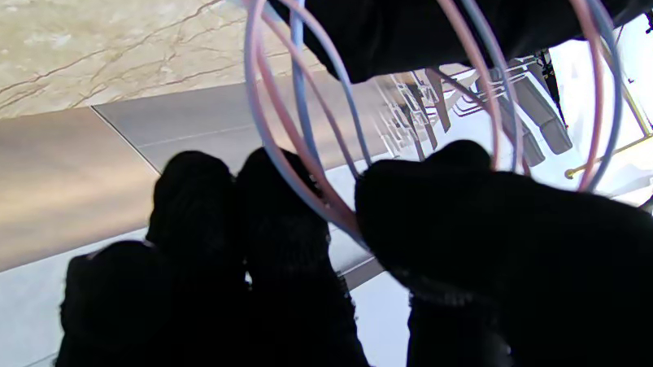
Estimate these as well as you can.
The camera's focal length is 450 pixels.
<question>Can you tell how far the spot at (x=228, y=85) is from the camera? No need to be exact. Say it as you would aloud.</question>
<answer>fifty-eight centimetres</answer>
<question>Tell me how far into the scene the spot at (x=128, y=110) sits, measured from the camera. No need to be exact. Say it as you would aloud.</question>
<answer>fifty centimetres</answer>
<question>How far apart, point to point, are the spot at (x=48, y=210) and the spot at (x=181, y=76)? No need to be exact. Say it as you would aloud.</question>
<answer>nineteen centimetres</answer>
